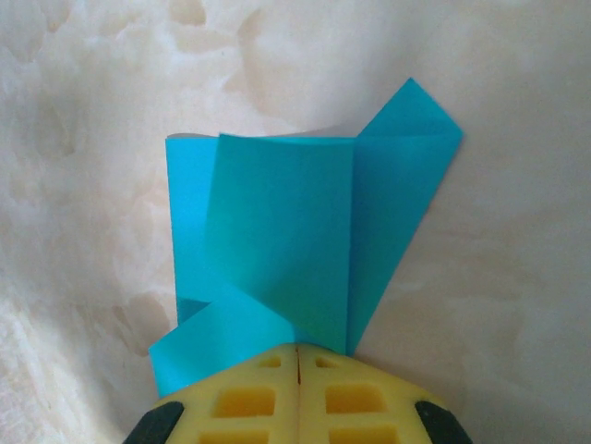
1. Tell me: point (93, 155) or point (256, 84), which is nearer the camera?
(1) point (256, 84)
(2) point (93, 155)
1
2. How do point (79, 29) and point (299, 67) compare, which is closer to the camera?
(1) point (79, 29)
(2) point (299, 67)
2
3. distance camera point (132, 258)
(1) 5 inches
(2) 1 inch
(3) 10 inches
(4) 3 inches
1
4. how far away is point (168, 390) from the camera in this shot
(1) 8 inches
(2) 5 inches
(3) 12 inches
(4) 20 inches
2
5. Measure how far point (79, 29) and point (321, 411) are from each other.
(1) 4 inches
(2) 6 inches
2
